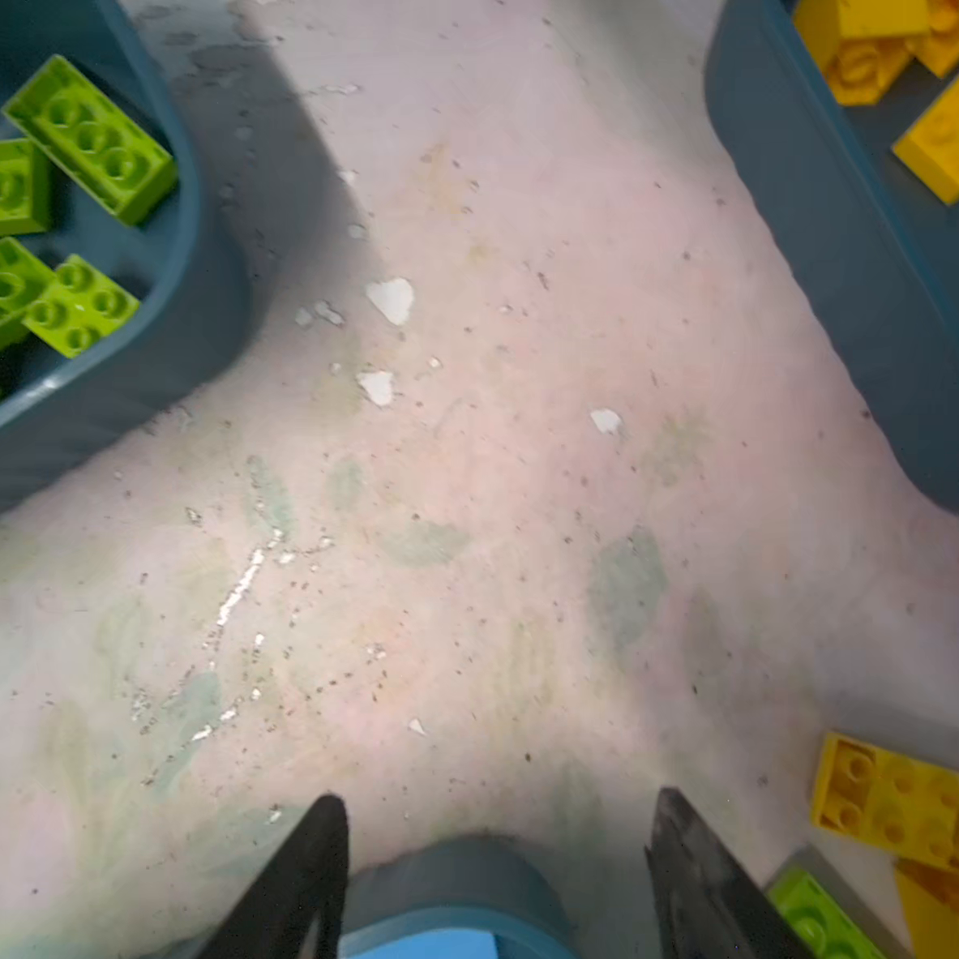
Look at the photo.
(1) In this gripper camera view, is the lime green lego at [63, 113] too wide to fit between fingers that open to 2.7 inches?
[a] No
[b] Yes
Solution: a
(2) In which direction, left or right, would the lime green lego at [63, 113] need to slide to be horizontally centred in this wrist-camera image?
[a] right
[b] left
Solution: a
